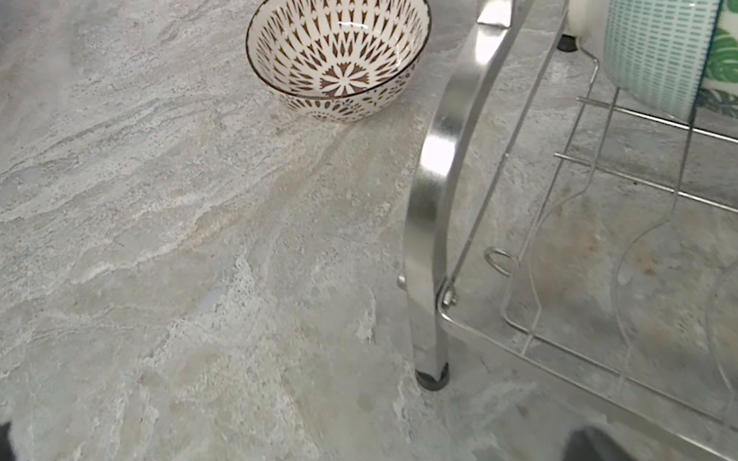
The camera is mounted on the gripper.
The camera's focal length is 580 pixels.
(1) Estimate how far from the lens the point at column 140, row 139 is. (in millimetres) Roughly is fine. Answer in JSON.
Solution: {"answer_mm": 387}
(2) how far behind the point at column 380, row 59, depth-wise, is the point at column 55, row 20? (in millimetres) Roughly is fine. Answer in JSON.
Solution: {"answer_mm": 84}
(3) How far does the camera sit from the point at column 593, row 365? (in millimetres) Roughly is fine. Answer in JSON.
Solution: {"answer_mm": 296}
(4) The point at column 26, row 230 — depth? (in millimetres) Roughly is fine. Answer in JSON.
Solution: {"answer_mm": 358}
